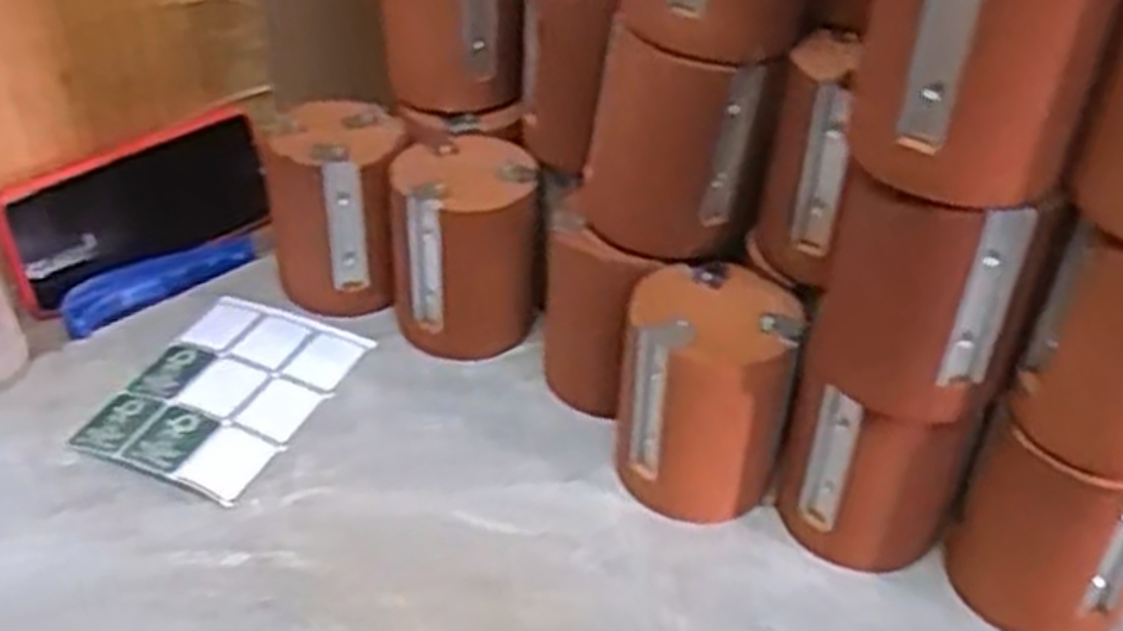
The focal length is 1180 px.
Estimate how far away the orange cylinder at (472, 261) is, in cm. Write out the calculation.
Edge pixels: (463, 135), (463, 359)
Physical size ≈ 12.4 cm
Apparent size = 359 − 135 = 224 px
Depth = focal length × physical size ÷ apparent size = 1180 × 12.4 ÷ 224 = 65.3 cm
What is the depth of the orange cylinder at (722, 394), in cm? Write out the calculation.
Edge pixels: (710, 264), (710, 523)
Physical size ≈ 12.4 cm
Apparent size = 523 − 264 = 259 px
Depth = focal length × physical size ÷ apparent size = 1180 × 12.4 ÷ 259 = 56.5 cm
